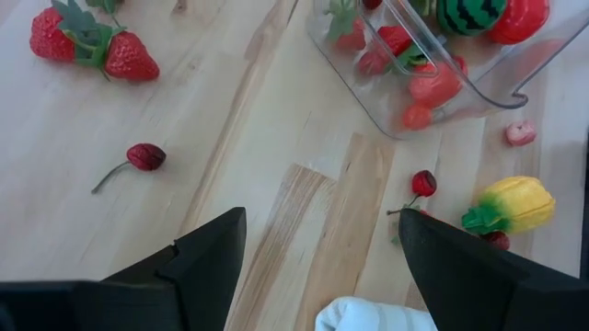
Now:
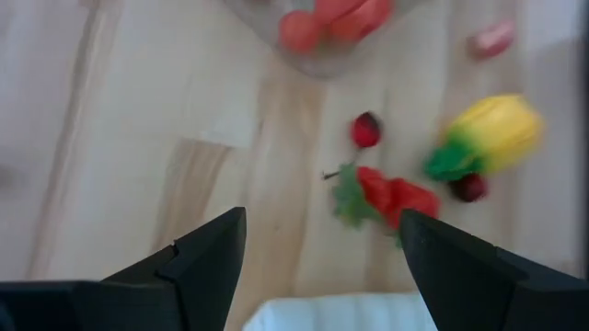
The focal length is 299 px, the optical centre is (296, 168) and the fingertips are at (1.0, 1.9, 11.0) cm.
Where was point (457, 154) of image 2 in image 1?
[489, 214]
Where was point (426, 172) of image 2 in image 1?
[461, 224]
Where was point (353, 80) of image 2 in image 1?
[416, 145]
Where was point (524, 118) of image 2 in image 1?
[542, 196]
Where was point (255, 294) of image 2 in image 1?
[328, 292]
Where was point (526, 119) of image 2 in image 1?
[544, 198]
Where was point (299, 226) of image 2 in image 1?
[365, 247]
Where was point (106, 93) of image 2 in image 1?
[249, 122]
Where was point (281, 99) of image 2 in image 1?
[364, 150]
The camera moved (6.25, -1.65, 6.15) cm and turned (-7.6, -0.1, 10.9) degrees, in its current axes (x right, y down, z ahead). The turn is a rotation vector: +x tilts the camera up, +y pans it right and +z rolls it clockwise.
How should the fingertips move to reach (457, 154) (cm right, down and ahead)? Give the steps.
In image 1: (489, 214)
Lens distortion: small
Corrected for the turn = (489, 214) rotated by (7.6, 0.1, -10.9) degrees = (491, 137)
Parallax in x = 491 - 457 = 34 px
Pixels from centre = 491 - 296 = 195 px
Depth = (focal length * move right - pixels from centre * move ahead) / parallax = (299 * 6.25 - 195 * 6.15) / 34 = (1868.75 - 1199.25) / 34 = 669.5 / 34 = 19.7 cm
Right of the camera = (x - centre x) * depth / focal length = (457 - 296) * 19.7 / 299 = 10.6 cm
Down from the camera = (y - centre y) * depth / focal length = (154 - 168) * 19.7 / 299 = -0.9 cm
From the fingertips = (right, down, depth) - fingertips = (10.6, -0.9, 19.7) - (1.0, 1.9, 11.0) = (9.6, -2.8, 8.7) cm
Would the fingertips close on that exact spot? no
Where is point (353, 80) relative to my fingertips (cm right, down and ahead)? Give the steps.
In image 1: (416, 145)
Lens distortion: small
Corrected for the turn = (416, 145) rotated by (7.6, 0.1, -10.9) degrees = (409, 82)
Parallax in x = 409 - 353 = 56 px
Pixels from centre = 409 - 296 = 113 px
Depth = (focal length * move right - pixels from centre * move ahead) / parallax = (299 * 6.25 - 113 * 6.15) / 56 = (1868.75 - 694.95) / 56 = 1173.8 / 56 = 21.0 cm
Right of the camera = (x - centre x) * depth / focal length = (353 - 296) * 21.0 / 299 = 4.0 cm
Down from the camera = (y - centre y) * depth / focal length = (80 - 168) * 21.0 / 299 = -6.2 cm
From the fingertips = (right, down, depth) - fingertips = (4.0, -6.2, 21.0) - (1.0, 1.9, 11.0) = (3.0, -8.1, 10.0) cm
Would the fingertips close on that exact spot? no
